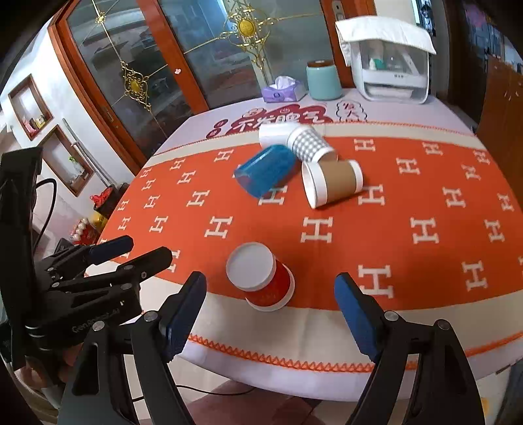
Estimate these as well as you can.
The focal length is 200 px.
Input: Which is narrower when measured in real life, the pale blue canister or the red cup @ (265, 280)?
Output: the red cup
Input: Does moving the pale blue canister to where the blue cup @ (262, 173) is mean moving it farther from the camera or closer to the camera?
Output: closer
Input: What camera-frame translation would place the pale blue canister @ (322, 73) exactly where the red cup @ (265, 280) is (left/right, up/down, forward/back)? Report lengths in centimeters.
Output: 19.7 cm to the left, then 60.7 cm down, then 34.3 cm back
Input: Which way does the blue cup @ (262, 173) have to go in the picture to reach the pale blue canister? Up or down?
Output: up
